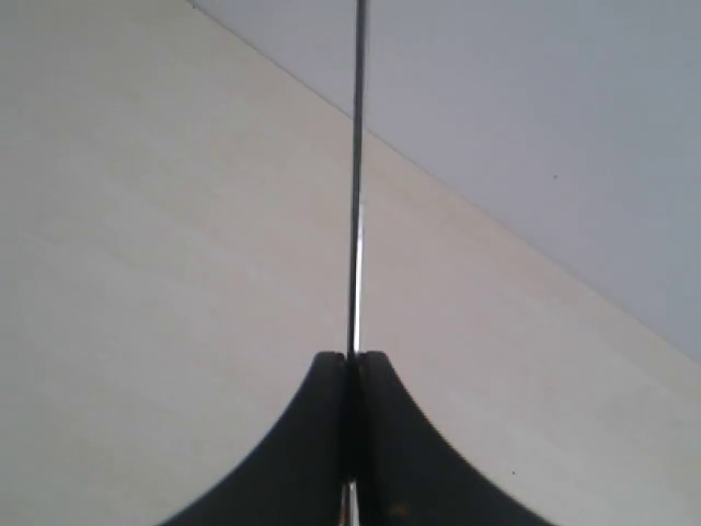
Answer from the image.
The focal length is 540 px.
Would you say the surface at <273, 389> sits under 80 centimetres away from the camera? yes
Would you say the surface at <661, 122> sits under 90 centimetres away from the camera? yes
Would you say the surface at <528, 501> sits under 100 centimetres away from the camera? yes
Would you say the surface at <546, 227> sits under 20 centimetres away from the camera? no
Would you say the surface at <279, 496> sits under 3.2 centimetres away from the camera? no
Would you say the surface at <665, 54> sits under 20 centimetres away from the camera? no
